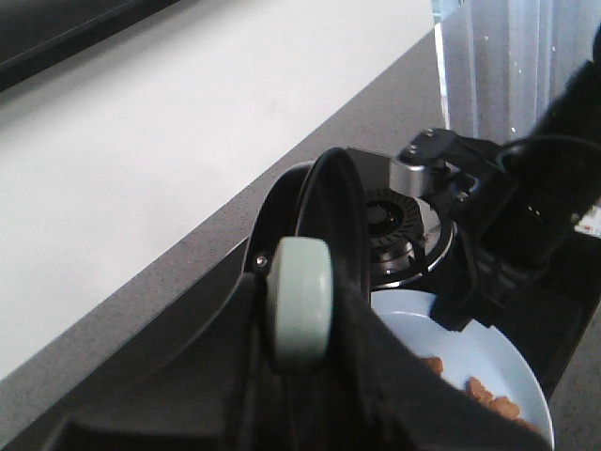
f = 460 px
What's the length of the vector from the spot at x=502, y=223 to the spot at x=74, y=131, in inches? 18.3 inches
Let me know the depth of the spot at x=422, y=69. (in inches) 36.6 inches
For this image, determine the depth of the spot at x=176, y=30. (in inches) 23.5 inches
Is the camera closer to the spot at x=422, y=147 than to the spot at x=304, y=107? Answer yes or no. Yes
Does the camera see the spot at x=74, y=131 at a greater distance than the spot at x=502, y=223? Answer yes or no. Yes
